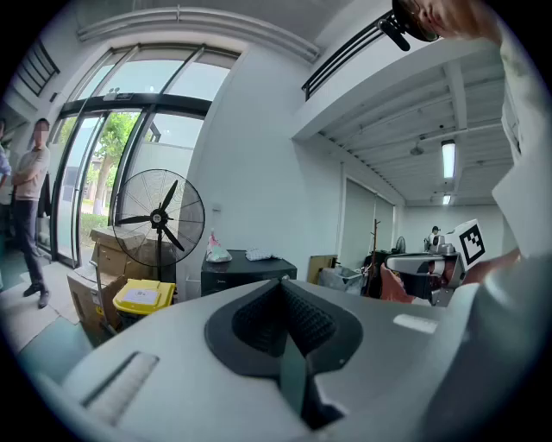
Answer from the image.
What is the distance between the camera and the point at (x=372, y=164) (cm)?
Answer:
225.6 centimetres.
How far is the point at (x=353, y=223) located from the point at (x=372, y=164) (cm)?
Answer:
130.8 centimetres.
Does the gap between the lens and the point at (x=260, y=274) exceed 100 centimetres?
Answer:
No.
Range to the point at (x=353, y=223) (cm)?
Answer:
251.1 centimetres.
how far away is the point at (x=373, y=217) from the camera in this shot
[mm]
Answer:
2982 millimetres.
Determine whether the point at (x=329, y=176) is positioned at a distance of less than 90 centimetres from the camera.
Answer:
No.
